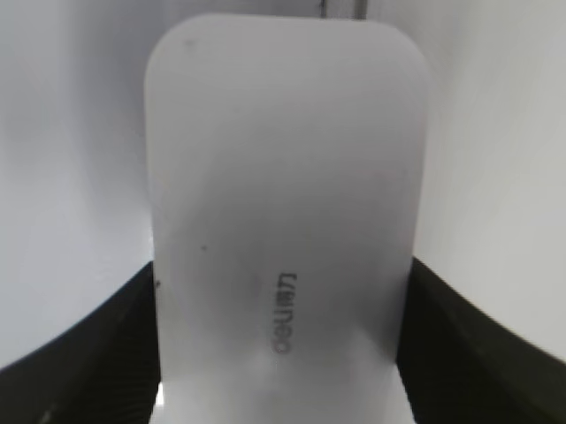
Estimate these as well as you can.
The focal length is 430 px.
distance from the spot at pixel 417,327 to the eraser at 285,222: 3.8 cm
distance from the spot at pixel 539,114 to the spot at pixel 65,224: 19.5 cm
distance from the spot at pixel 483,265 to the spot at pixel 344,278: 13.4 cm
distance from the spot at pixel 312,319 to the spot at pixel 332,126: 4.7 cm
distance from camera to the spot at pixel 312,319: 10.6 cm
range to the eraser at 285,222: 9.9 cm
